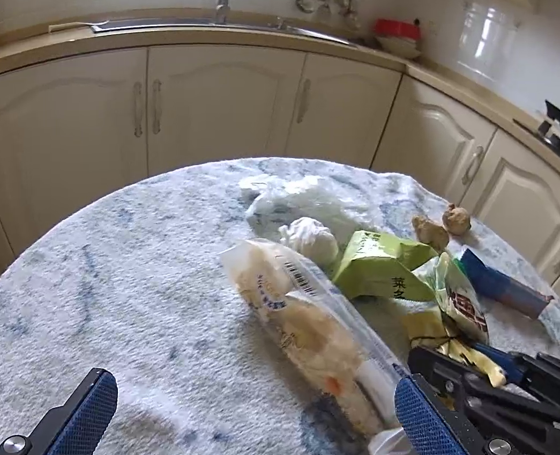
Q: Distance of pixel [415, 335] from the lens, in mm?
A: 213 millimetres
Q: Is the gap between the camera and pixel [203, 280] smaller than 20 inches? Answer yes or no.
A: yes
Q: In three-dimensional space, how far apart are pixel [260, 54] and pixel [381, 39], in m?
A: 1.052 metres
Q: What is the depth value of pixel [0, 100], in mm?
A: 534 millimetres
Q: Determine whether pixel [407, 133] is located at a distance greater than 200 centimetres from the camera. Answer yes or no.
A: no
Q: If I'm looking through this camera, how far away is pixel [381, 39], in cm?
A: 153.5 centimetres
